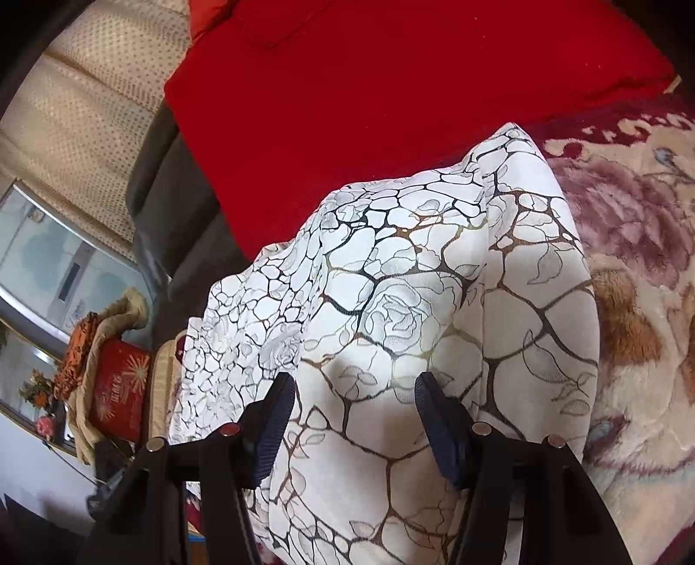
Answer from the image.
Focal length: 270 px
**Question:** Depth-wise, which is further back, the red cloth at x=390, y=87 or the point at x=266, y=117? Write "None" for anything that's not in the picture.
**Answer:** the point at x=266, y=117

